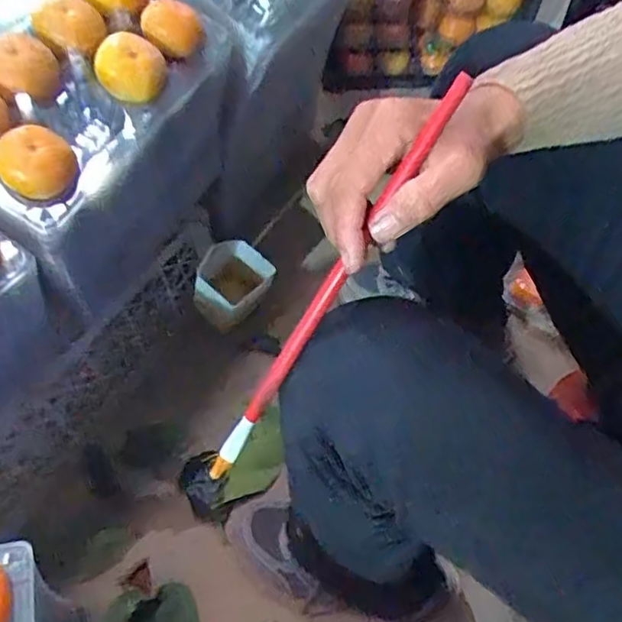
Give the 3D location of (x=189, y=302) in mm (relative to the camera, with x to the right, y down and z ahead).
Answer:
(-157, -11, 788)

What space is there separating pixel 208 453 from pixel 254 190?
18.16 inches

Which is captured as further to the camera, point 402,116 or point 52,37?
point 52,37

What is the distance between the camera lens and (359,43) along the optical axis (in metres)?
1.034

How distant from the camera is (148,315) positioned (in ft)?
2.361

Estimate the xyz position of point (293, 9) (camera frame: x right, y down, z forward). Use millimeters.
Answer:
(-18, -323, 652)

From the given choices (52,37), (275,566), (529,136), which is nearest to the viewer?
(529,136)

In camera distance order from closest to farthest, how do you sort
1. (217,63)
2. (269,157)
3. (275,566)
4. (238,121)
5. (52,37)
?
1. (52,37)
2. (217,63)
3. (275,566)
4. (238,121)
5. (269,157)

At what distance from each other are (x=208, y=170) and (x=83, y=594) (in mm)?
515

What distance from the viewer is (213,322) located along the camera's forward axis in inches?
32.00

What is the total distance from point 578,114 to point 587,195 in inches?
3.63

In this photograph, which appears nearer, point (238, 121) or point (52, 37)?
point (52, 37)

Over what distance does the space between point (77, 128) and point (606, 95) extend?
1.290 ft

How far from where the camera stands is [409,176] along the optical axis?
0.306 metres

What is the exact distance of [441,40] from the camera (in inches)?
44.61

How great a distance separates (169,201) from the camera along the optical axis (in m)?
0.750

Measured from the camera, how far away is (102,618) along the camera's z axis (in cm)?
64.3

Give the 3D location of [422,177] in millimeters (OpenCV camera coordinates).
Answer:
(55, -66, 303)

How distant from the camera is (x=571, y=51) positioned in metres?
0.376

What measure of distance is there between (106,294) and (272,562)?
13.59 inches

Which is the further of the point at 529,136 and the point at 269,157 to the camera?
the point at 269,157

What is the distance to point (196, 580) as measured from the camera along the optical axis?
680mm

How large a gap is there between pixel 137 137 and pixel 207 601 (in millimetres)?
496
